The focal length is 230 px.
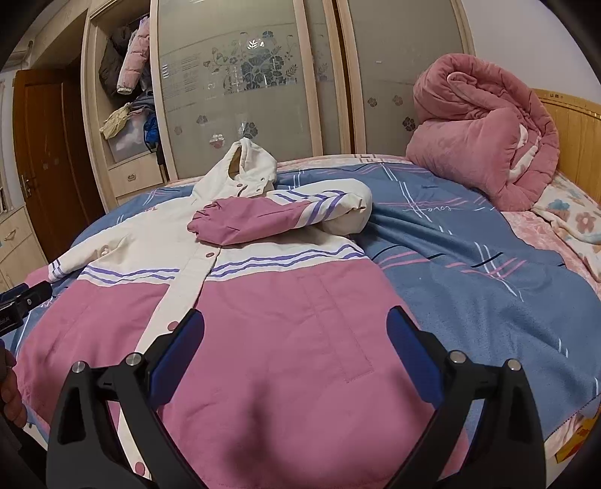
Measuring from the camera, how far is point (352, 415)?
4.90 inches

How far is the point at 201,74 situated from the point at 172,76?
17.3cm

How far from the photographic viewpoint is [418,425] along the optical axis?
0.355 ft

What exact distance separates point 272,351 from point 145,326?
16.2cm

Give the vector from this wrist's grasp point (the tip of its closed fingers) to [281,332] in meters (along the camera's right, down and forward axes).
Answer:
(-0.016, 0.043, 0.071)

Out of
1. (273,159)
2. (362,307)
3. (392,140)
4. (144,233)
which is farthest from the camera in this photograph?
(392,140)

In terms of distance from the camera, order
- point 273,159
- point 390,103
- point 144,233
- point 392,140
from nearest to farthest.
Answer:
1. point 144,233
2. point 273,159
3. point 390,103
4. point 392,140

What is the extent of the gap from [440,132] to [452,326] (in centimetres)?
72.1

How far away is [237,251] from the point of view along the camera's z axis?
0.363 meters

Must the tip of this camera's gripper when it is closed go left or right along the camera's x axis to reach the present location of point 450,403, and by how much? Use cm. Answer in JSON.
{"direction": "right", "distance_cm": 4.5}

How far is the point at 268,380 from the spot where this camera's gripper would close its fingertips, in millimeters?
80

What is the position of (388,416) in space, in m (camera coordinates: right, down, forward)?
(0.064, 0.119, 0.119)

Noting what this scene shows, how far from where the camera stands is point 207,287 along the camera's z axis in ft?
0.916

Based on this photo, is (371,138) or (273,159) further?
(371,138)

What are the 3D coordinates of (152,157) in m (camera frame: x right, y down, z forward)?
(-0.833, -0.502, 1.080)

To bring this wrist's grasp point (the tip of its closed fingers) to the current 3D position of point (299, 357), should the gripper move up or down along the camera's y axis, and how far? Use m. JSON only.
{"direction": "down", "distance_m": 0.056}

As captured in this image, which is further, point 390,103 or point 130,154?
point 130,154

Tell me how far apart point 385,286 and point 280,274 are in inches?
4.95

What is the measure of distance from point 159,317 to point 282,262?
175 millimetres

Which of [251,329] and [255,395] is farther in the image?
[251,329]

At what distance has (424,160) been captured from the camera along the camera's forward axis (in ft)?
2.444

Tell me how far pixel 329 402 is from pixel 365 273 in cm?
15.6

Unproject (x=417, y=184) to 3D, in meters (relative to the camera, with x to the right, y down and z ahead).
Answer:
(0.348, -0.175, 0.590)

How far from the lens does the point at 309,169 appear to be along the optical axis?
0.838 m

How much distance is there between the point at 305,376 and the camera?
15.9cm

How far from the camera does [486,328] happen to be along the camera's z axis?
0.172m

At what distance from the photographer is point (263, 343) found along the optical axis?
0.626ft
